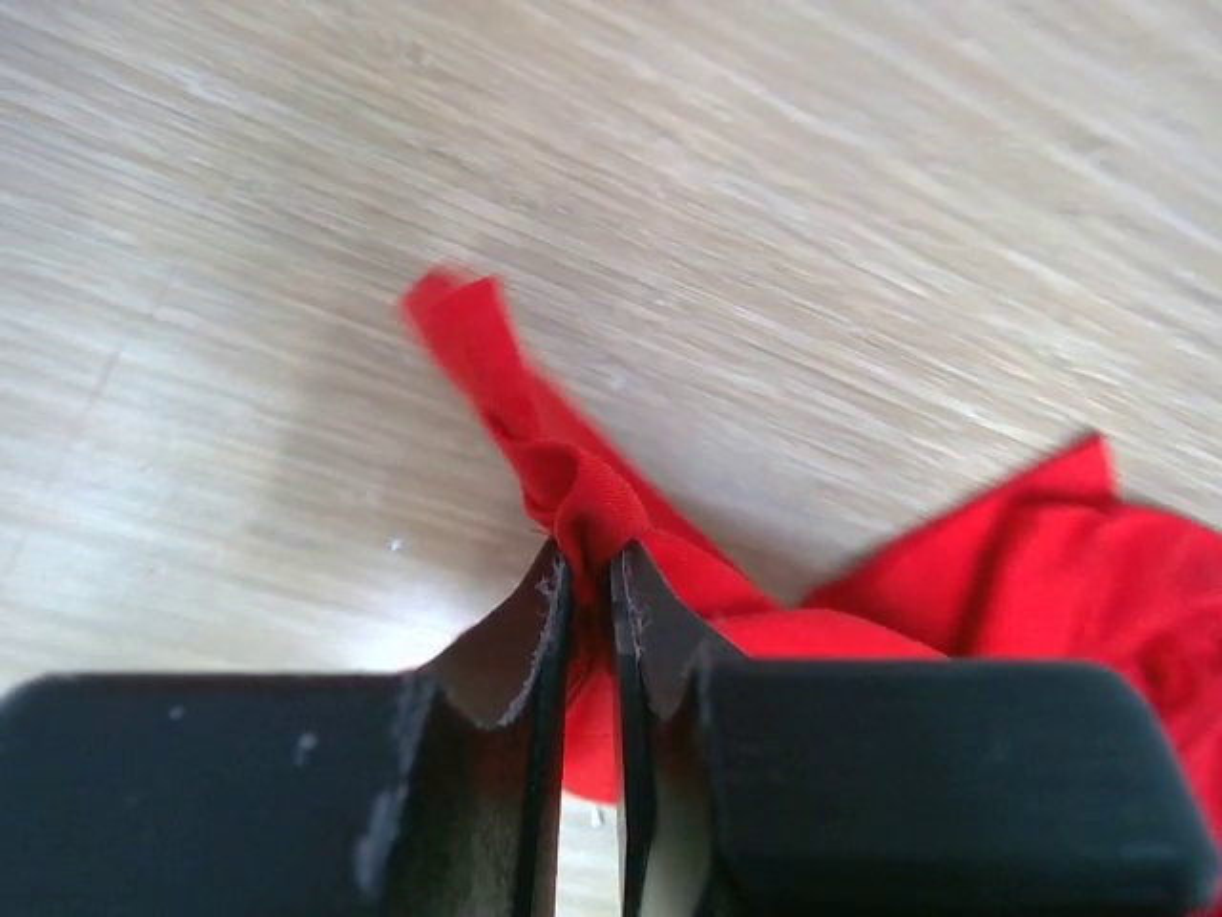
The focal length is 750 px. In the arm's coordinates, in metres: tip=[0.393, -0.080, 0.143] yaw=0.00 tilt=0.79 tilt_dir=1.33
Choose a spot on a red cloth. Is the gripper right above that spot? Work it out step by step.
Red cloth: pixel (1051, 568)
Spot straight below the gripper: (517, 474)
Gap right in the image ≈ 0.225 m
Gap up in the image ≈ -0.047 m
Image right, in the arm's axes = (cos(yaw), sin(yaw)) = (cos(0.00), sin(0.00)) = (1.000, 0.000)
Image up, in the arm's axes = (-sin(yaw), cos(yaw)) = (0.000, 1.000)
Move = gap right × image right + gap up × image up = 0.225 × (1.000, 0.000) + (-0.047) × (0.000, 1.000) = (0.225, -0.047) m
New position = tip + move = (0.393, -0.080) + (0.225, -0.047) = (0.618, -0.127) m
Distance to move = √(0.225² + (-0.047)²) = 0.230 m
Lined up (within 0.02 m)? 0.230 ≥ 0.02, so no
